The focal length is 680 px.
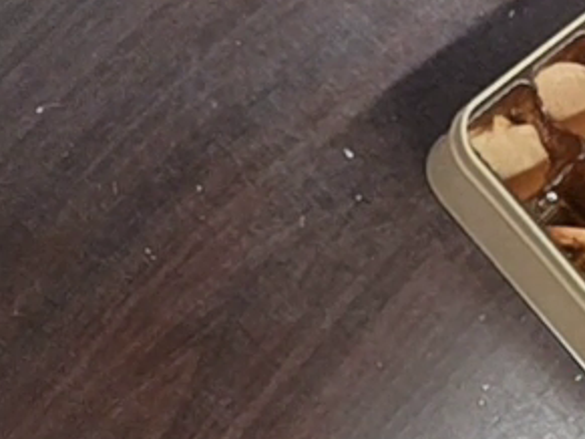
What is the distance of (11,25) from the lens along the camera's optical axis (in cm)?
32.6

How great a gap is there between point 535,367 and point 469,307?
0.04 meters

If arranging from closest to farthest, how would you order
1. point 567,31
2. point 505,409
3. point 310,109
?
1. point 567,31
2. point 505,409
3. point 310,109

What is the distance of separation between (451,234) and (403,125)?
0.06 m

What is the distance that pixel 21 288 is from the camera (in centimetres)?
30.0

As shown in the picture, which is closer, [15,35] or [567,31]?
[567,31]

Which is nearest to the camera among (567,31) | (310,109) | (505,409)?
(567,31)

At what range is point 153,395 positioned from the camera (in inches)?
11.51

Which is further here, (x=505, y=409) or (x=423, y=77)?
(x=423, y=77)

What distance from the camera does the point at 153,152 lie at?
0.32 metres

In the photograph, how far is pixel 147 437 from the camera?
0.29 m

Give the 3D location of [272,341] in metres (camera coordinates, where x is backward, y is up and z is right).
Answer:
(-0.299, -0.054, -0.009)

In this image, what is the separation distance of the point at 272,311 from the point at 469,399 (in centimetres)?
10.0

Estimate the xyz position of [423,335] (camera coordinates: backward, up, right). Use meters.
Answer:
(-0.302, -0.053, 0.059)

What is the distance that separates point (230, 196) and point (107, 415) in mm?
114

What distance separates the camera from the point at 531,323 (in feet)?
1.00

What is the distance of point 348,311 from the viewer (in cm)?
30.3

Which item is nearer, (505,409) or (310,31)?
(505,409)

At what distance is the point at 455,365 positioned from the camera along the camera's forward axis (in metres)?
0.30

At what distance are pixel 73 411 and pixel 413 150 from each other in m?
0.20

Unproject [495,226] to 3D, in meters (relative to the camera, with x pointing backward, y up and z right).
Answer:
(-0.281, -0.003, 0.087)

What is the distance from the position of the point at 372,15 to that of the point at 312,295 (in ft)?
0.47

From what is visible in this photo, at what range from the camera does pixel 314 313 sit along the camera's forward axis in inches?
11.91
